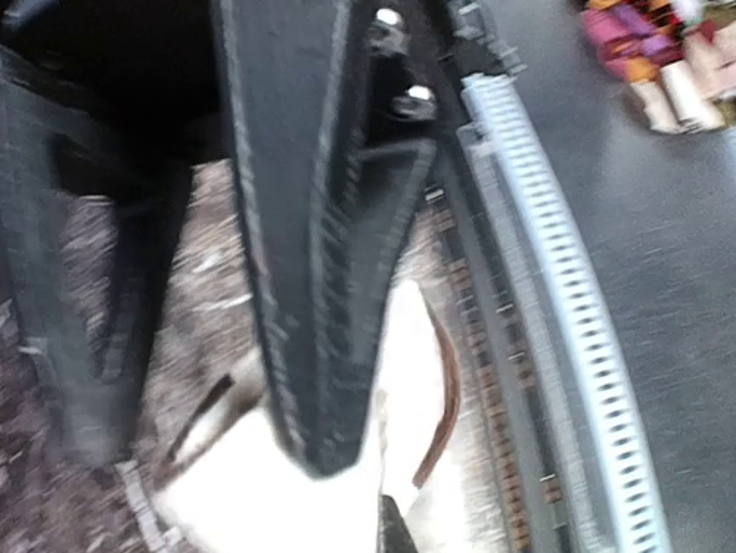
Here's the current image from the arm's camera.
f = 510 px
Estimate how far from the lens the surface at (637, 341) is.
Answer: 37.0 cm
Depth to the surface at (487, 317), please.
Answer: 36.7 cm
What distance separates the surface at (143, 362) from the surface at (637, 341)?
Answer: 38.5 cm
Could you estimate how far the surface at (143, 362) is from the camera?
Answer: 9.2 cm
